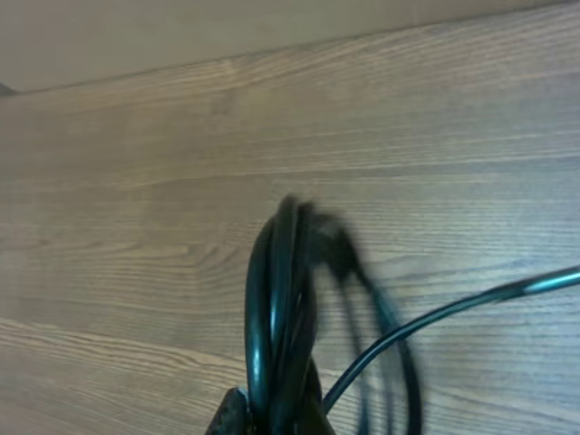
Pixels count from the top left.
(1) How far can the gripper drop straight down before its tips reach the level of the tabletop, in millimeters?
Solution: 354
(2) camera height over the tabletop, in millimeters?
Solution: 445
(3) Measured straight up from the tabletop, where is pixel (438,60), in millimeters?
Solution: 0
